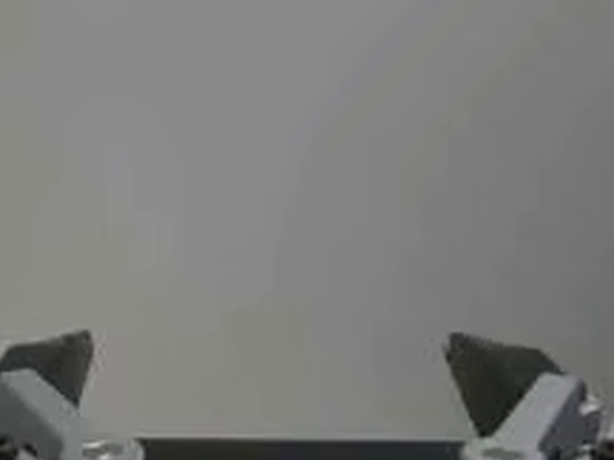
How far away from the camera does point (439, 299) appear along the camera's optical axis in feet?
2.095

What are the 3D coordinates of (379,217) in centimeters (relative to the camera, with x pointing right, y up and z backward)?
(4.7, 1.0, -63.1)

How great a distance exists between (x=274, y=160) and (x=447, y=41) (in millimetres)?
142

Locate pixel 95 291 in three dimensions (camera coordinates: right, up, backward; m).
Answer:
(-0.142, -0.040, -0.619)

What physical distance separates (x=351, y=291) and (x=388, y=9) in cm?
19.0

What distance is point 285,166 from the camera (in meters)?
0.624

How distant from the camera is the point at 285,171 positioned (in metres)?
0.624

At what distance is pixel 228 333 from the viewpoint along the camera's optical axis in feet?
2.058

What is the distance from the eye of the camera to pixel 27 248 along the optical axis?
614 millimetres

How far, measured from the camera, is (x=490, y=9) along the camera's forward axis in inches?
24.81

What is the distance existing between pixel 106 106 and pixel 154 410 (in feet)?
0.671

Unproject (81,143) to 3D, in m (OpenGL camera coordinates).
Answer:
(-0.152, 0.058, -0.613)

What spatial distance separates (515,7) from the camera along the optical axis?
2.073 ft

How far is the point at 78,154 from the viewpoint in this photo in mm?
613

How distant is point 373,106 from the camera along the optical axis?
24.63 inches

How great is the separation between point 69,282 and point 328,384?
0.607 feet

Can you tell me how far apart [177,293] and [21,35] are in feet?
0.666

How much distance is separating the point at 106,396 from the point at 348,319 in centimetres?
16.8
